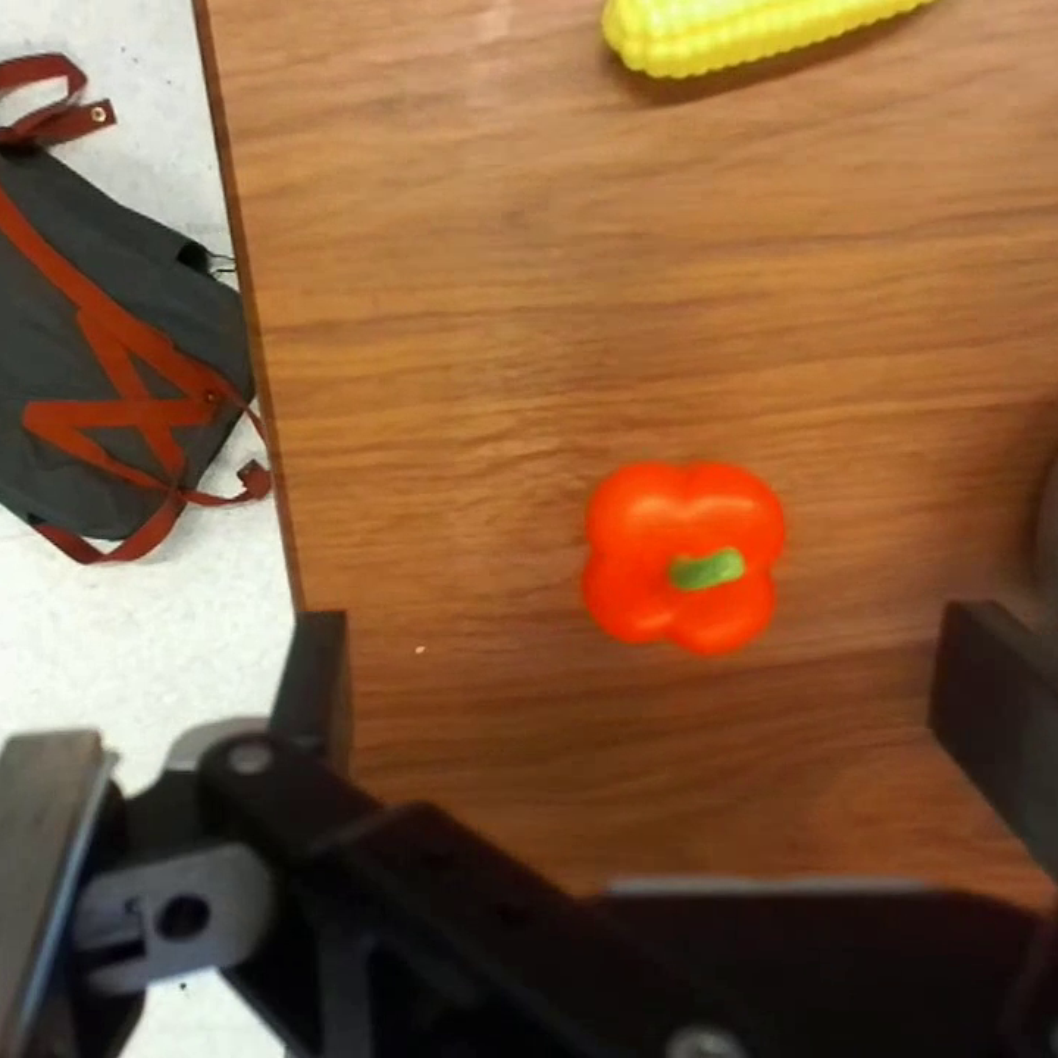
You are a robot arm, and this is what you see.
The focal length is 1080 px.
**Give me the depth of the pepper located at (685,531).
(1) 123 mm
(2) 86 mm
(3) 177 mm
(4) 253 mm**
(4)

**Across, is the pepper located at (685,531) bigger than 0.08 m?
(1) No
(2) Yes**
(1)

